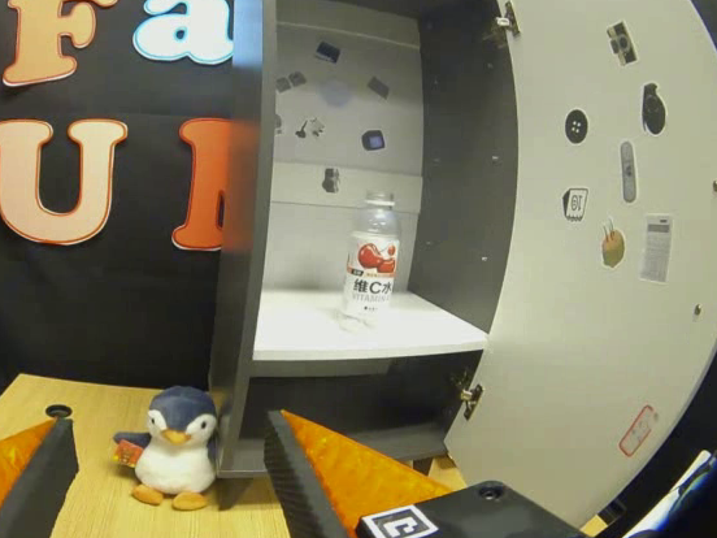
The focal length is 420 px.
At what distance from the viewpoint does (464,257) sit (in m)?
0.676

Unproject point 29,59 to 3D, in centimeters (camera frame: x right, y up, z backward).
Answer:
(-66.8, 54.2, -58.5)

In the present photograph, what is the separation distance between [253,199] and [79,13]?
2.545 ft

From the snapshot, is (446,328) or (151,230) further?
(151,230)

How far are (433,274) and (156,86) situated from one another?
2.327 ft

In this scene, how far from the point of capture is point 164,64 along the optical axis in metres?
0.725

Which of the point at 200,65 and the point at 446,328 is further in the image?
the point at 200,65

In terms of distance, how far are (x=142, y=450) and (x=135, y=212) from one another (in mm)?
545

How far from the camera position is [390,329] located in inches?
22.83

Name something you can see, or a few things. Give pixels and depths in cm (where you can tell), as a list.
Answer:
- white shelf (307, 334): 50.7 cm
- clear bottle (373, 263)
- cabinet door (618, 217)
- small penguin plush (170, 451): 49.6 cm

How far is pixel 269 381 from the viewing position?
0.734m

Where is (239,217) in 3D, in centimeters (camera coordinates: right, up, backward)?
(-14.8, 7.3, -50.2)

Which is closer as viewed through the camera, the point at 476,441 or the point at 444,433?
the point at 476,441

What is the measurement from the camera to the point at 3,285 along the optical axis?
68.0 cm

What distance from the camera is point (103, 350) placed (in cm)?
81.2

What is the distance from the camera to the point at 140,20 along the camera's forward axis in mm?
683

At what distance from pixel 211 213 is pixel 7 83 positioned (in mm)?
592

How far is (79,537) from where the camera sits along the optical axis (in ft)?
1.212
